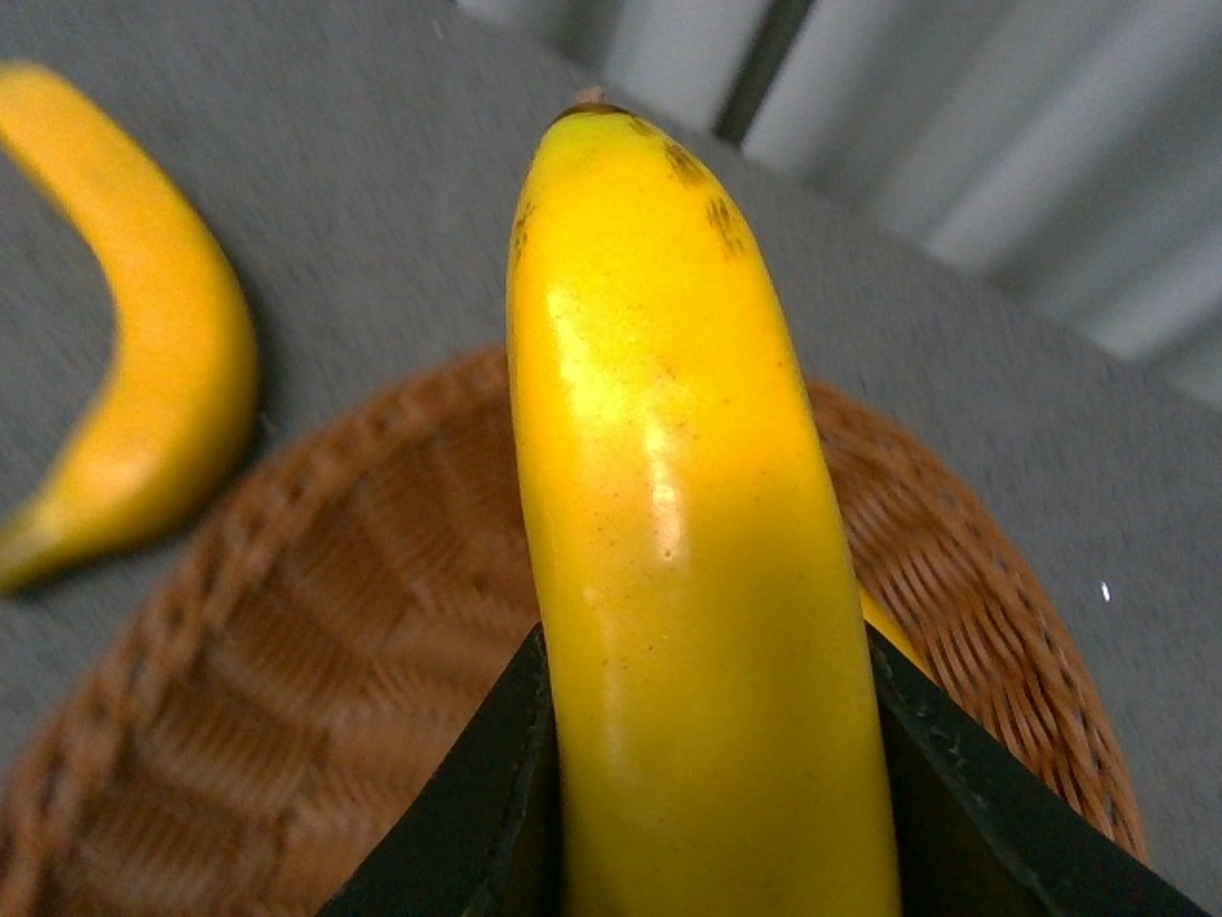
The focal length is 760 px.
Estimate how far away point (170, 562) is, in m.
0.225
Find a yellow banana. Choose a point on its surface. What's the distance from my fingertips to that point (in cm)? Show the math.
Where the fingertips would meet: pixel (671, 638), depth ≈ 10.0 cm
Yellow banana: pixel (680, 553), depth ≈ 7.4 cm
Forward = object depth - fingertip depth = 7.4 - 10.0 = -2.6 cm
Right of the fingertips ≈ -0.1 cm
Down from the fingertips ≈ -1.4 cm
Distance = √(forward² + right² + down²) = √((-2.6)² + (-0.1)² + (-1.4)²) = 3.0 cm
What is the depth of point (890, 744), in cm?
7.7
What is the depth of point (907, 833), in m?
0.075
